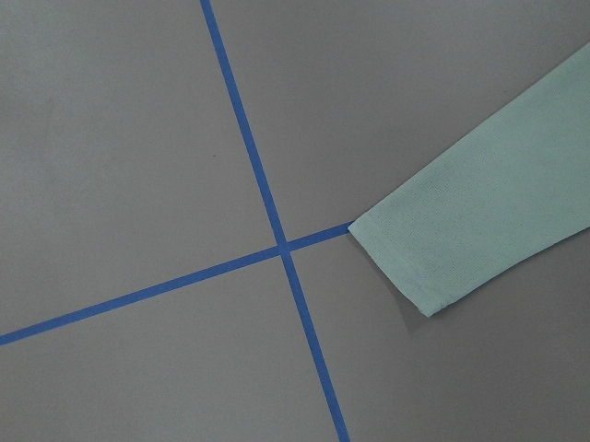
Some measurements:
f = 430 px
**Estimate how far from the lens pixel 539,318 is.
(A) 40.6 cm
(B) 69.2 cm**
(A)

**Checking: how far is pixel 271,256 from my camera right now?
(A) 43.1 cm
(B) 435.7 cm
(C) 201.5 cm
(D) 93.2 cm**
(A)

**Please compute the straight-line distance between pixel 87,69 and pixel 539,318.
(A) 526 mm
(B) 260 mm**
(A)

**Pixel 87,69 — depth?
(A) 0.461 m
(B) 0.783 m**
(A)

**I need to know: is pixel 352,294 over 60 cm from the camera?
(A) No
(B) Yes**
(A)

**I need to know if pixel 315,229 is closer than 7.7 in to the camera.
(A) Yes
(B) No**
(B)

